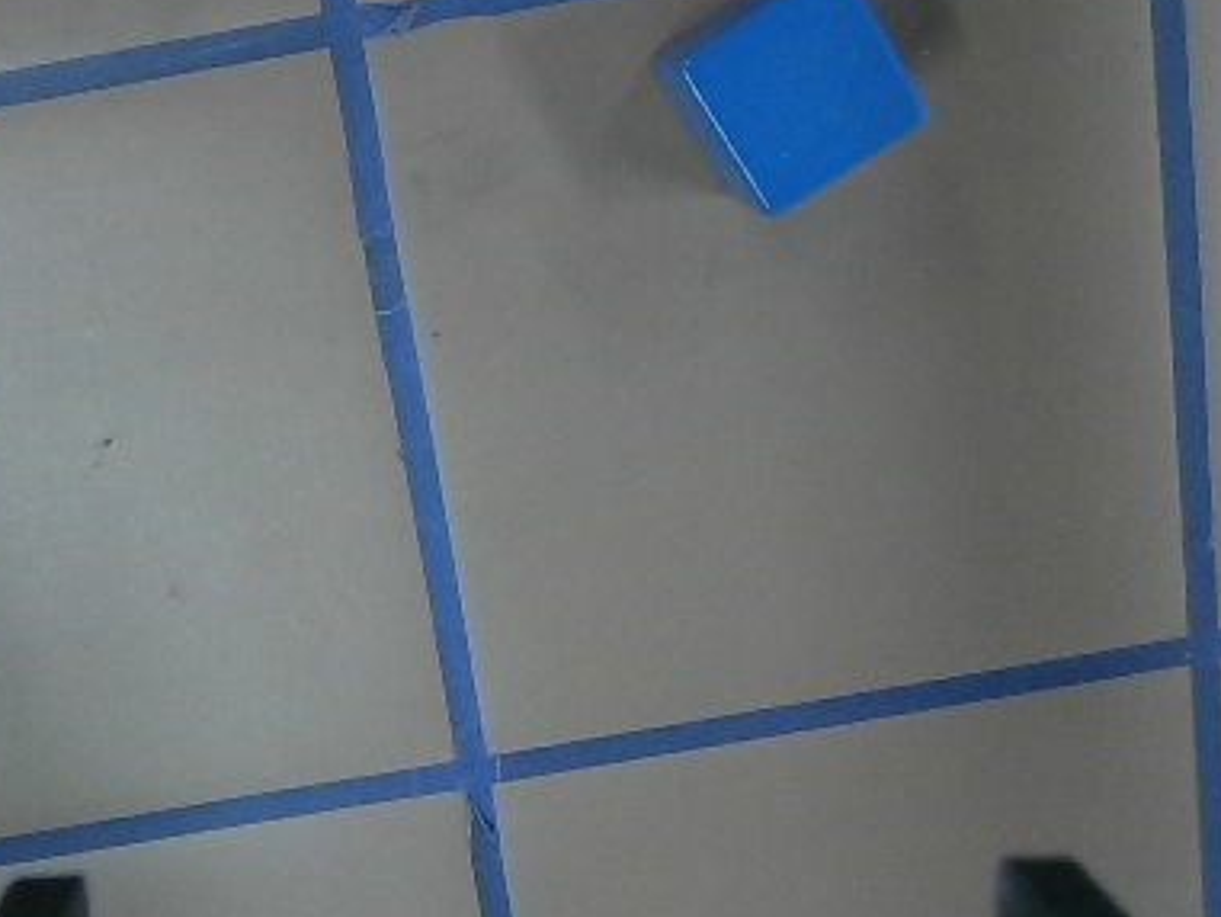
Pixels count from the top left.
### gripper aperture needed for the blue block at (789, 88)? Reply in plain English.
The estimated width of the blue block at (789, 88) is 5.2 centimetres.

### Depth estimate for the blue block at (789, 88), please. Reply in plain English.
The z-distance from the camera to the blue block at (789, 88) is 38.8 centimetres.

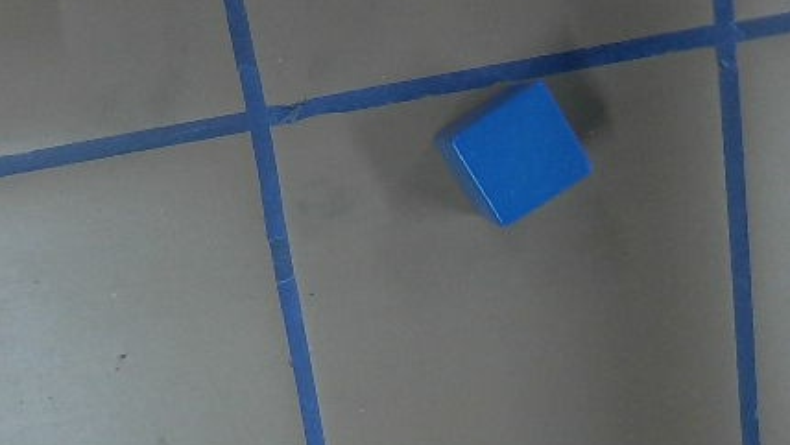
### Depth estimate for the blue block at (512, 152), please. Reply in plain English.
The z-distance from the camera to the blue block at (512, 152) is 39.0 centimetres.

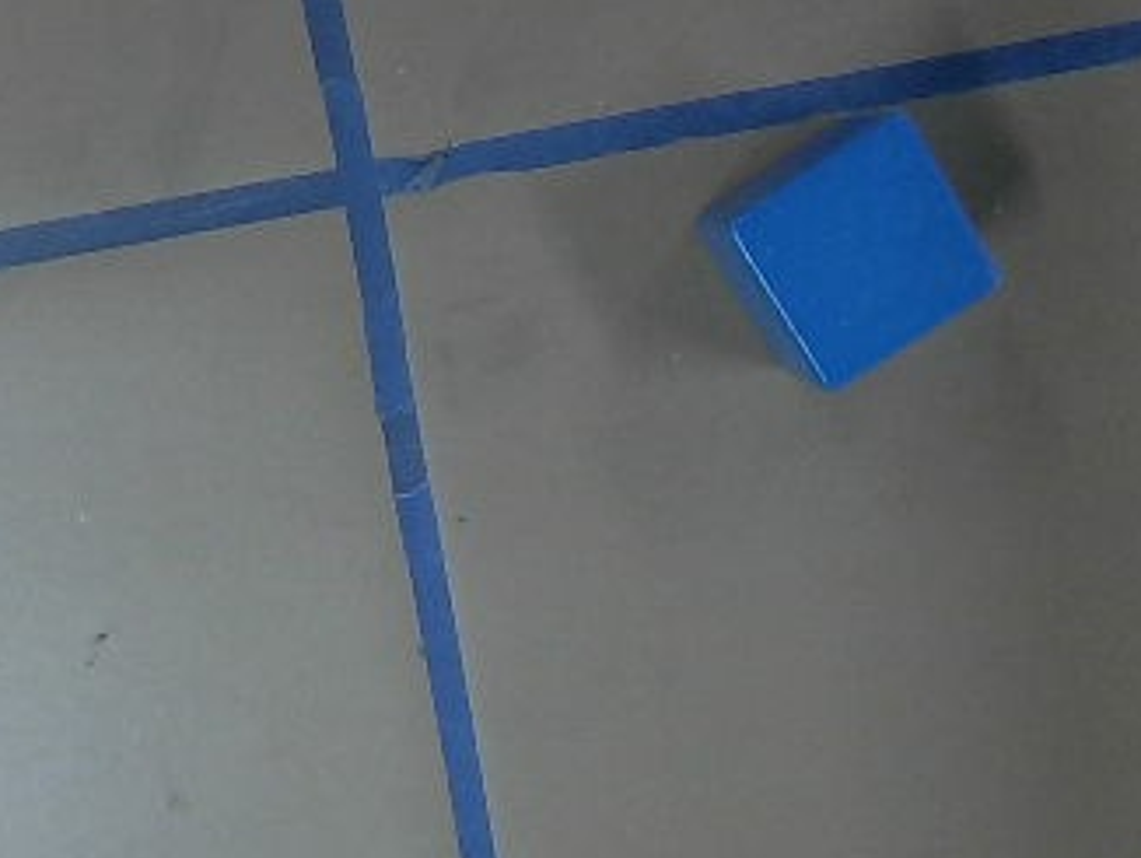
### Depth estimate for the blue block at (845, 250), please. Reply in plain English.
The z-distance from the camera to the blue block at (845, 250) is 38.7 centimetres.

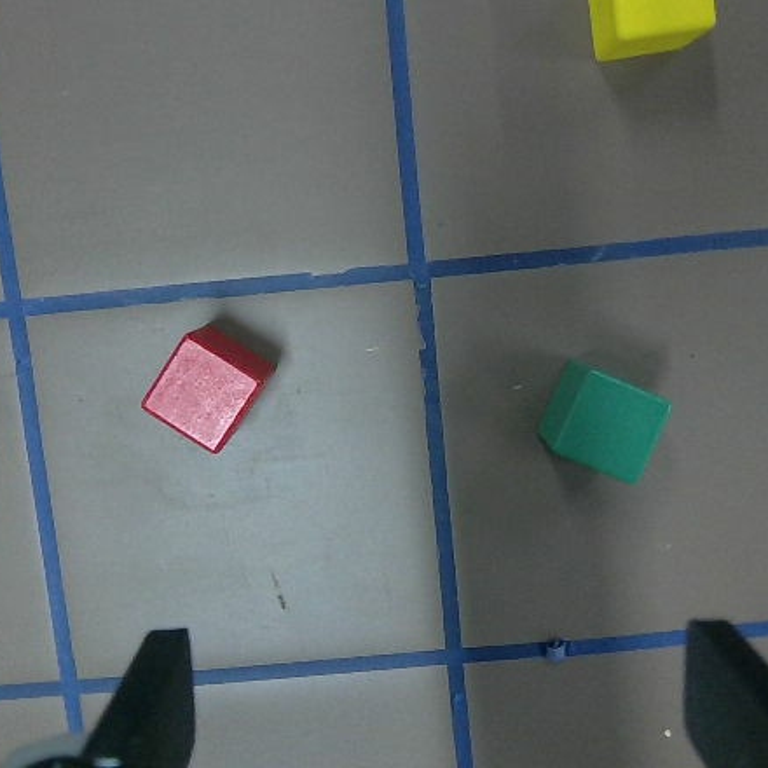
### Depth estimate for the red block at (212, 383), please. Reply in plain English.
The z-distance from the camera to the red block at (212, 383) is 43.1 centimetres.

